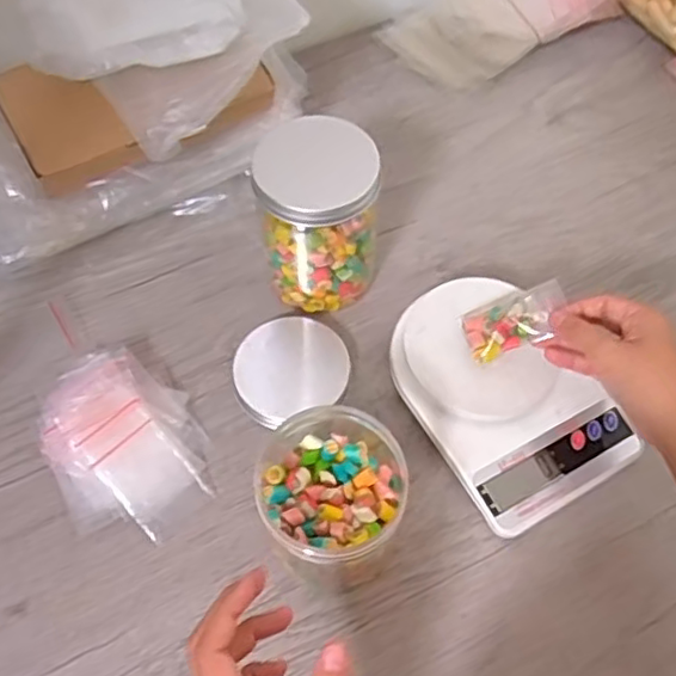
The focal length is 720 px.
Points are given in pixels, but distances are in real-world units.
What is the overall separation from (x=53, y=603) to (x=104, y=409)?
132mm

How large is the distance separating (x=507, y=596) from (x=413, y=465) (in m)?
0.11

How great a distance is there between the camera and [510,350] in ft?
1.73

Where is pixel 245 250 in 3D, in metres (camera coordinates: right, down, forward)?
(-0.080, -0.076, 0.622)

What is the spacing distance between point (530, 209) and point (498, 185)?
0.127 feet

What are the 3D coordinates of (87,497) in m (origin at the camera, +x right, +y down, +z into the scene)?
(-0.172, 0.110, 0.496)

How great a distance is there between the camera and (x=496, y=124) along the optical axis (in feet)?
2.33

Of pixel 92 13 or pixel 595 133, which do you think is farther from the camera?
pixel 595 133

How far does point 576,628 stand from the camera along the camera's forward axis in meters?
0.46

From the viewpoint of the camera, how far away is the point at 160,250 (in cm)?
62.8

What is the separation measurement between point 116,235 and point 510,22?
442 mm

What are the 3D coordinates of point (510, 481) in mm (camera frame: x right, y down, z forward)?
(119, 99, 497)

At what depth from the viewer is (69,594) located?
47.9 centimetres

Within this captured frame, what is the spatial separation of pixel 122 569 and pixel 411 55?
55.6cm

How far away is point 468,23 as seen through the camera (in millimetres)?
712

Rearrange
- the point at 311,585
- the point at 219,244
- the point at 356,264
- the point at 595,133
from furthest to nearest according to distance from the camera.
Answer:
the point at 595,133 > the point at 219,244 > the point at 356,264 > the point at 311,585

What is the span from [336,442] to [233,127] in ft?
0.98

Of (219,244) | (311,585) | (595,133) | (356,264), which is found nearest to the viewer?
(311,585)

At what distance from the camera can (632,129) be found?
0.71 m

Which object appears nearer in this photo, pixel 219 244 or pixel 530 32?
pixel 219 244

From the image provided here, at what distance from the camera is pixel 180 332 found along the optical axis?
1.926ft

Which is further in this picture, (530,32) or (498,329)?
(530,32)

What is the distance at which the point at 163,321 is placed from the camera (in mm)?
592
